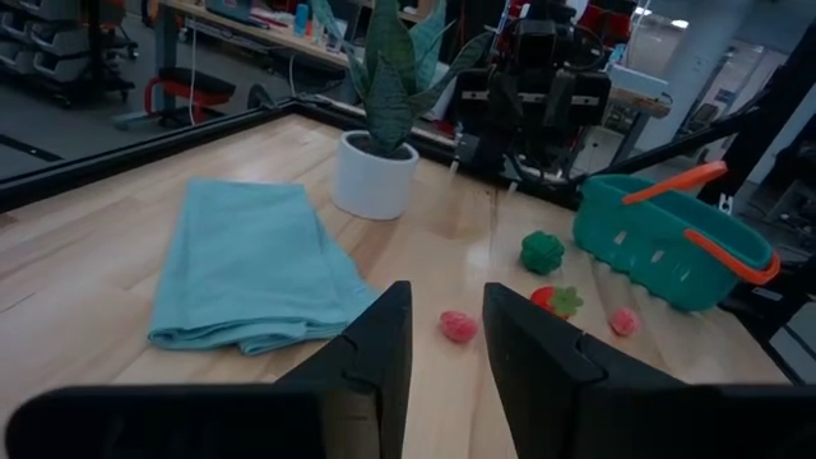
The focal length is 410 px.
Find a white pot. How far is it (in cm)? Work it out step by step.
Location: (372, 177)
Edge pixels: (337, 168), (410, 184)
Apparent size = √((410 - 337)² + (184 - 168)²) = 75 px
True size ≈ 8.6 cm
Distance from the camera = focal length × true size / apparent size = 410 × 8.6 / 75 = 47.0 cm
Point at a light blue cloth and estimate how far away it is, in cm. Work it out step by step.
Location: (262, 291)
Edge pixels: (166, 262), (359, 275)
Apparent size = √((359 - 166)² + (275 - 262)²) = 193 px
True size ≈ 15.0 cm
Distance from the camera = focal length × true size / apparent size = 410 × 15.0 / 193 = 31.9 cm
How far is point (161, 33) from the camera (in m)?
2.633
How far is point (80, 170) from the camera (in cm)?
37.7
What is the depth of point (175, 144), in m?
0.485
